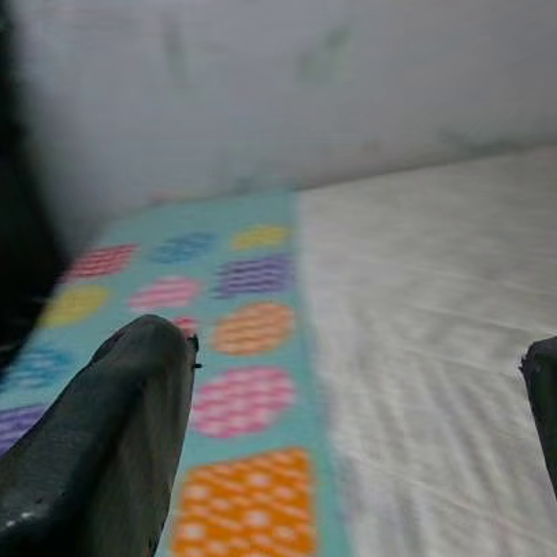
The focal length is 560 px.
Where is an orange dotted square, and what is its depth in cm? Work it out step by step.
Position in the image: (244, 523)
Opposite edges: (171, 531), (311, 505)
Size in the image = sqrt((311 - 171)^2 + (531 - 505)^2) = 142 px
Physical size: about 13.6 cm
Depth = focal length * physical size / size in the image = 560 * 13.6 / 142 = 53.6 cm
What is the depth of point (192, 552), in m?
0.505
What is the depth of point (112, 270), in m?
1.066
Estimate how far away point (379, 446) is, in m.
0.583
